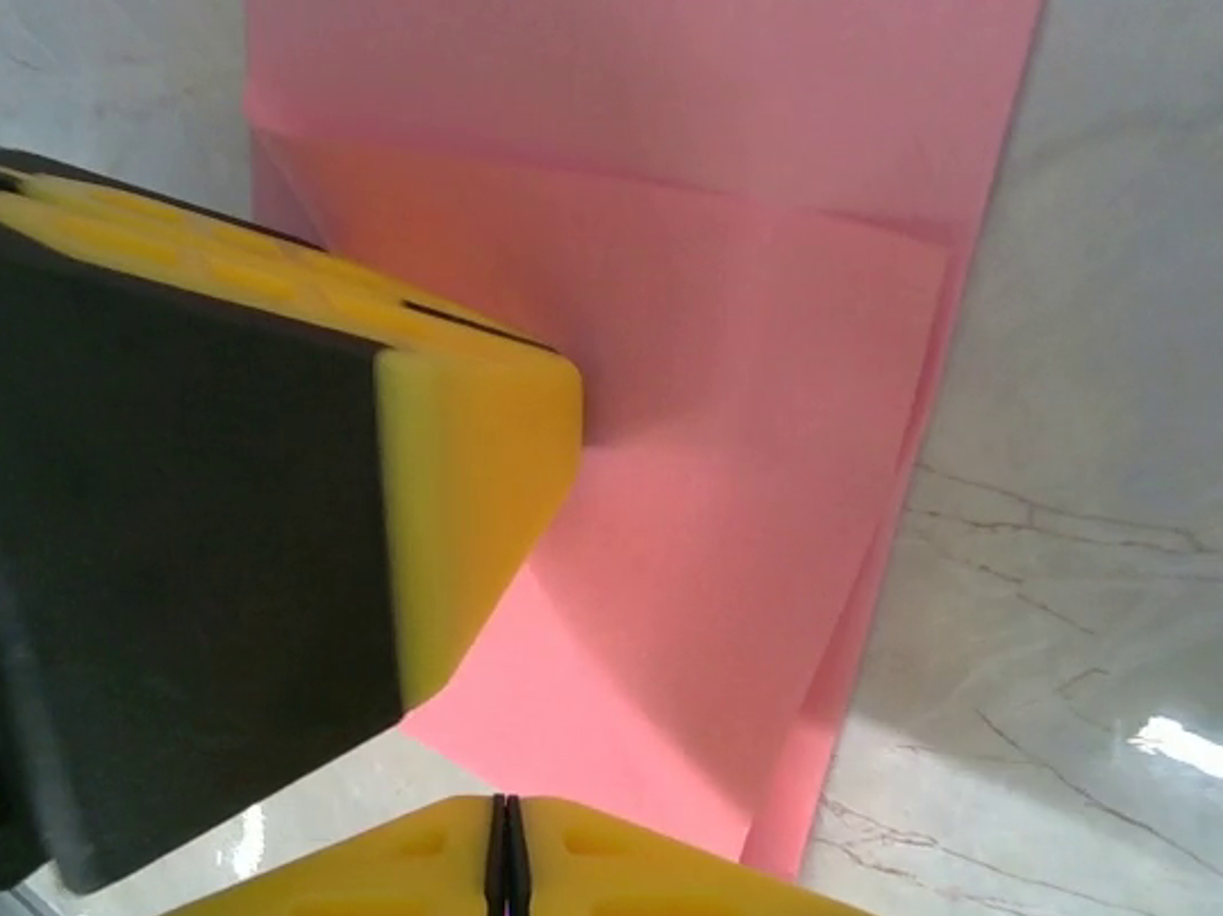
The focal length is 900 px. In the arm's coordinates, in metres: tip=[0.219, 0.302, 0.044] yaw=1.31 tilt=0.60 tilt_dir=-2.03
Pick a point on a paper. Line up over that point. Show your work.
Paper: at (730, 592)
Where the gripper would land: (645, 692)
Gap right in the picture ≈ 0.011 m
Gap up in the picture ≈ 0.018 m
Picture right, in the arm's axes = (cos(yaw), sin(yaw)) = (cos(1.31), sin(1.31)) = (0.258, 0.966)
Picture up, in the arm's axes = (-sin(yaw), cos(yaw)) = (-0.966, 0.258)
Move = gap right × picture right + gap up × picture up = 0.011 × (0.258, 0.966) + 0.018 × (-0.966, 0.258) = (-0.015, 0.015) m
Target = tip + move = (0.219, 0.302) + (-0.015, 0.015) = (0.204, 0.317) m
Distance to move = √((-0.015)² + 0.015²) = 0.021 m
Lined up before moving (within 0.02 m)? 0.021 ≥ 0.02, so no
